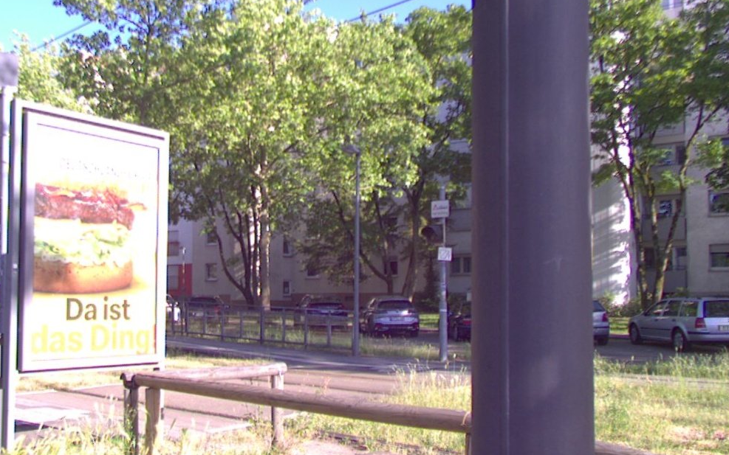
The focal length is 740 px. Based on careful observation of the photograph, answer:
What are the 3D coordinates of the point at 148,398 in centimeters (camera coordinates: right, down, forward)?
(-286, 220, 936)

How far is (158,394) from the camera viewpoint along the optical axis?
980 cm

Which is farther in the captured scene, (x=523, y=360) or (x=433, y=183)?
(x=433, y=183)

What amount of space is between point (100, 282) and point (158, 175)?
3.47ft

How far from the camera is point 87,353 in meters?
5.42

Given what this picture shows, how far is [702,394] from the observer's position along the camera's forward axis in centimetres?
1034

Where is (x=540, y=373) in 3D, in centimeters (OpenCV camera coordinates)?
(281, 233, 1235)

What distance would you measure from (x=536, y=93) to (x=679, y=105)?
38.2m

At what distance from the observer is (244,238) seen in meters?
50.6

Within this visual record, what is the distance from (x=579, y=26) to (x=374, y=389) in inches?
369

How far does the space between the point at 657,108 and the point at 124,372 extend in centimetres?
2981

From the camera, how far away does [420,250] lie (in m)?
43.3

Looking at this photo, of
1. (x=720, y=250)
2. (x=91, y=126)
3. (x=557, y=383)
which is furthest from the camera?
(x=720, y=250)

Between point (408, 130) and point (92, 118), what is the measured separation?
22.3m

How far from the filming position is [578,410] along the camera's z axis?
871 cm

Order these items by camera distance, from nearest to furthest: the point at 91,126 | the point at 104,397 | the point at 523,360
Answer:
the point at 91,126
the point at 104,397
the point at 523,360

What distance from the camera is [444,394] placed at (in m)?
9.07

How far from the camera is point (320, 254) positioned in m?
45.4

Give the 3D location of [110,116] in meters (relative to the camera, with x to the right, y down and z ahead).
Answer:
(-2.04, -0.87, 5.75)

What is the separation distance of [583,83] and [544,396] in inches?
338

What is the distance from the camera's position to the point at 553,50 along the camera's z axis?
2.05 meters

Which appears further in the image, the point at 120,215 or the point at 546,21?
the point at 120,215
